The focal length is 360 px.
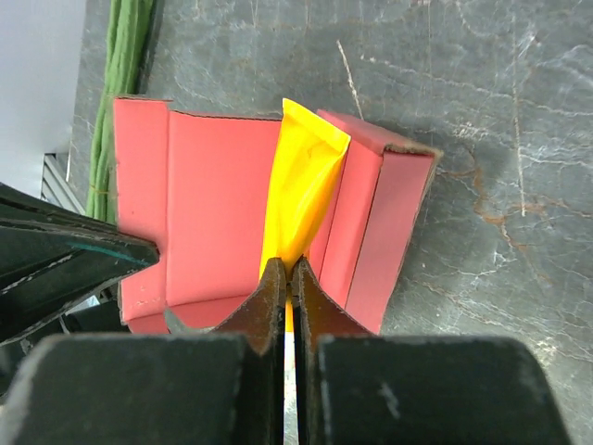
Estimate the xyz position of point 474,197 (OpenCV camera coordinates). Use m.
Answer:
(0.092, -0.013, 0.184)

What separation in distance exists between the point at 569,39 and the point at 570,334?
0.430ft

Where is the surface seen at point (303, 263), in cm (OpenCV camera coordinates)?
(0.3, 1.5, 13.6)

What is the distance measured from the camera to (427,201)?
0.657 ft

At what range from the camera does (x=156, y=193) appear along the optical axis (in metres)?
0.18

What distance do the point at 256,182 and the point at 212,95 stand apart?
0.13 m

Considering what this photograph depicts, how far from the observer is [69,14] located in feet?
1.48

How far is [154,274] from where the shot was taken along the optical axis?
20.0 cm

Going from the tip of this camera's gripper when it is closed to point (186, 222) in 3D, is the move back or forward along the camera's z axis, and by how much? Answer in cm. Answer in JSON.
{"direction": "forward", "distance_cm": 4.6}

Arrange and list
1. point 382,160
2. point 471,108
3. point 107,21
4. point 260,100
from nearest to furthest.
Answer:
point 382,160 < point 471,108 < point 260,100 < point 107,21

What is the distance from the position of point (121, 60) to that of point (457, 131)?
0.31m

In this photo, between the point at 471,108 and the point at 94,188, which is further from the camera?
the point at 94,188

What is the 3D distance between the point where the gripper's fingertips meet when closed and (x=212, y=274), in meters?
0.08

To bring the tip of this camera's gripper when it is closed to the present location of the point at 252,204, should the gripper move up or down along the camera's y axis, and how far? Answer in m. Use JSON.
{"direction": "up", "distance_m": 0.029}

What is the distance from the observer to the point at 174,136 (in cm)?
17.2

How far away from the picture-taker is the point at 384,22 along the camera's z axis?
20.0 centimetres

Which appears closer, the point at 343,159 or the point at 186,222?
the point at 343,159

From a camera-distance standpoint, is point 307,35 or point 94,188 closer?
point 307,35

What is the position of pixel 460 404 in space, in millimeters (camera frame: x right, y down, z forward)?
(14, 16, 31)

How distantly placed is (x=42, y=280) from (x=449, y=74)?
0.22m

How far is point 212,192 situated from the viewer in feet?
0.64

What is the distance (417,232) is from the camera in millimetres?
206

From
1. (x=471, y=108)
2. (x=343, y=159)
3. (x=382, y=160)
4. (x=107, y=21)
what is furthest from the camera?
(x=107, y=21)

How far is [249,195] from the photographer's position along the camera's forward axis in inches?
8.02

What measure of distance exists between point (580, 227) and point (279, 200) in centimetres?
13.5

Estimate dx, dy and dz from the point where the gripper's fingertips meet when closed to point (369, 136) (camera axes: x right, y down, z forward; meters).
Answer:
(0.036, -0.058, 0.017)

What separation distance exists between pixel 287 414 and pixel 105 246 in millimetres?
207
